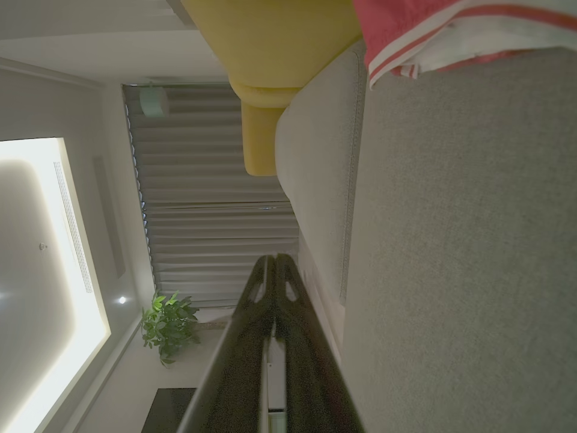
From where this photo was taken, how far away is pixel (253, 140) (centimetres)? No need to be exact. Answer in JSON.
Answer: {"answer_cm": 278}
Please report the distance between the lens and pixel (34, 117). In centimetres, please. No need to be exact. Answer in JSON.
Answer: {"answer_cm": 233}
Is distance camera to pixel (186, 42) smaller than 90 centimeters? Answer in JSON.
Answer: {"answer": false}
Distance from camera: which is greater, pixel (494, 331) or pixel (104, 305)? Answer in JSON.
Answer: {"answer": "pixel (104, 305)"}
